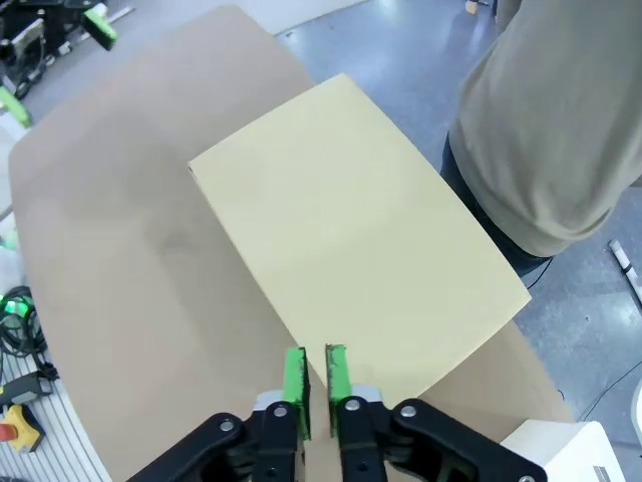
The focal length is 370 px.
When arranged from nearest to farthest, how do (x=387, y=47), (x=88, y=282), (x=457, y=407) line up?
(x=457, y=407), (x=88, y=282), (x=387, y=47)

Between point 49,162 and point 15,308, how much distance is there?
34.0 cm

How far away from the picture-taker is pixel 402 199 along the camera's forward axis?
341mm

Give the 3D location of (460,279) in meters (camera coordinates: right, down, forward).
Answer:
(0.130, 0.024, 0.309)

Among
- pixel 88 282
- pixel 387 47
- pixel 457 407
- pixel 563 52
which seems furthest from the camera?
pixel 387 47

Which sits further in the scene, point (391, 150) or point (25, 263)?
point (25, 263)

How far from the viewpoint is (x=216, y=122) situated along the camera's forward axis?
560mm

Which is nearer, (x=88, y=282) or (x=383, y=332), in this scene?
(x=383, y=332)

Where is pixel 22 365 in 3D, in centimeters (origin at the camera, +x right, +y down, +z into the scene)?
(-67.9, 26.1, 62.2)

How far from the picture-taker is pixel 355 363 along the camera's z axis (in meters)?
0.313

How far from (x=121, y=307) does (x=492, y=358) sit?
53.0 cm

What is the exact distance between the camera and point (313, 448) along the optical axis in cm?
40.7

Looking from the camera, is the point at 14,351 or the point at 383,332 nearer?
the point at 383,332

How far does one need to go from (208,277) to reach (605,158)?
524mm

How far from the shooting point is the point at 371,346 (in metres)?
0.312

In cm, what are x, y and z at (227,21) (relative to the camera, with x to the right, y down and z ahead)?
(-18.2, -47.5, 63.7)

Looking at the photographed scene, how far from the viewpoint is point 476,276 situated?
30.6 centimetres

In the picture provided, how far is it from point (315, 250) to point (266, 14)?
5.903 ft

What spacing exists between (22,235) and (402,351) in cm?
79.5

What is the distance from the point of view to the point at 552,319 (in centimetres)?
104.3

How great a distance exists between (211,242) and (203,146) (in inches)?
6.59

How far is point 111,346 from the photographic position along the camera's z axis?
0.501 m

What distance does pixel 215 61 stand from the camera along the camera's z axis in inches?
23.85
